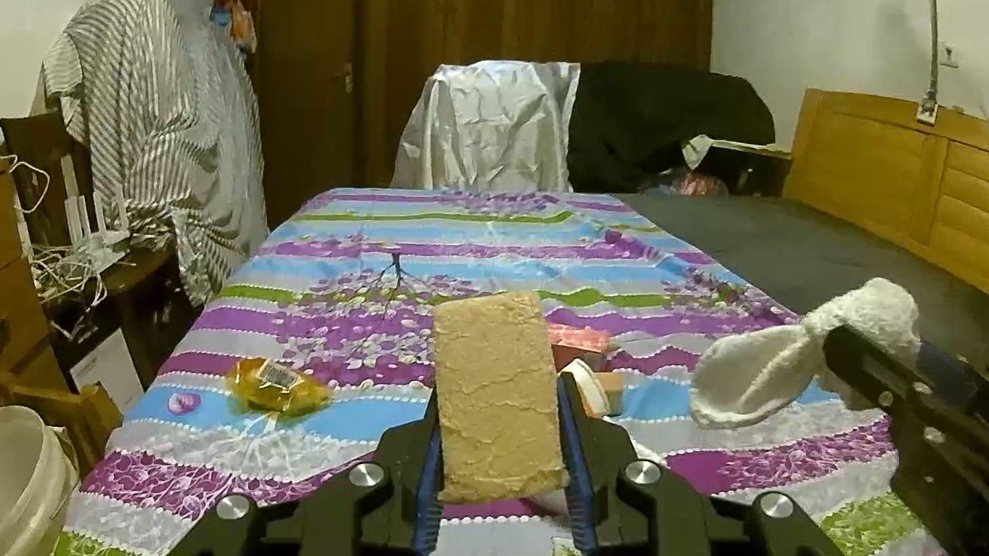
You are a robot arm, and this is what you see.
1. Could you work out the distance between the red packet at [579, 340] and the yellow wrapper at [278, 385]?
approximately 13.0 inches
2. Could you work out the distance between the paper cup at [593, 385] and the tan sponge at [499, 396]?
approximately 11.2 inches
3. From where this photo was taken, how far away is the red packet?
approximately 20.1 inches
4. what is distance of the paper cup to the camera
approximately 14.1 inches
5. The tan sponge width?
approximately 1.0 inches
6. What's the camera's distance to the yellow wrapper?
approximately 14.8 inches
